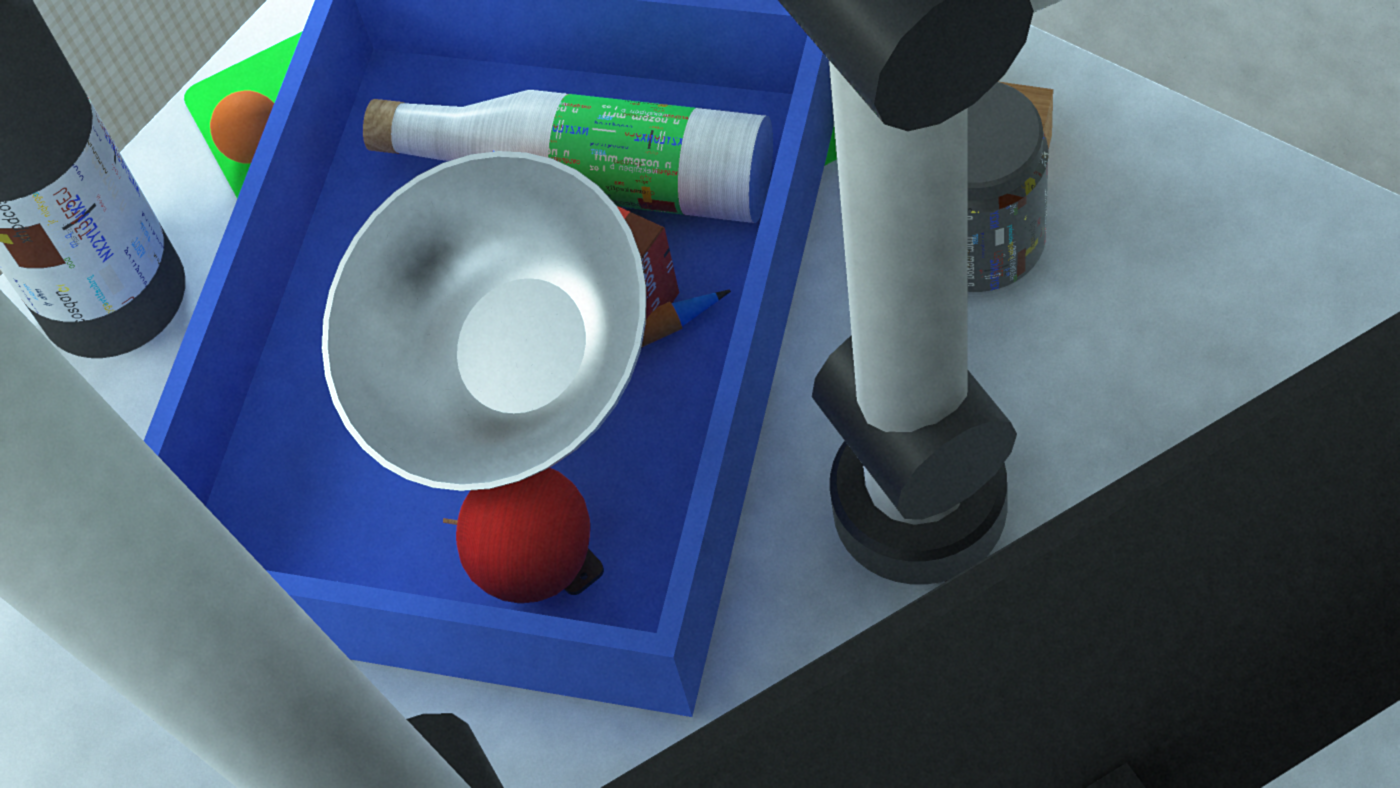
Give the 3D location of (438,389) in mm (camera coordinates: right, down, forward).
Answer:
(-137, -2, 1176)

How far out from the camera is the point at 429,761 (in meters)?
0.837

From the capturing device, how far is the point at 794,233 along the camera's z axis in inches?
48.27

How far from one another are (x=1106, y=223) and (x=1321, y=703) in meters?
0.424

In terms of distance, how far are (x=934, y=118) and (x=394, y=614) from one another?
413mm

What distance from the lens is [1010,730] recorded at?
2.339 ft

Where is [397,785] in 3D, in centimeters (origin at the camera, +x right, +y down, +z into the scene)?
(-10.8, 14.0, 80.5)

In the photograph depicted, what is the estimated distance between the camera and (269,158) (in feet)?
4.083

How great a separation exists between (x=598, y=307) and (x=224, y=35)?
2.792 feet

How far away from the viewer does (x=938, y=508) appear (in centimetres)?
109.1

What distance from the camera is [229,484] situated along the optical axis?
4.021 feet

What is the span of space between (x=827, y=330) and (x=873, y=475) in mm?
179

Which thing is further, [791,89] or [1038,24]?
[1038,24]

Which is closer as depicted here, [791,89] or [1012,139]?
[1012,139]

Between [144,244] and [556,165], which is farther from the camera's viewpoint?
[144,244]

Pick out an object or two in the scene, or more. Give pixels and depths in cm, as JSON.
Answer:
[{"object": "bowl", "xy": [484, 321], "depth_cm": 118.1}, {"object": "bottle", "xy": [601, 146], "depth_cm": 124.1}]

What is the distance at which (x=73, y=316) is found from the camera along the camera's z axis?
124.5 cm

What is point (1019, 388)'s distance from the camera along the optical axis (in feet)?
3.950
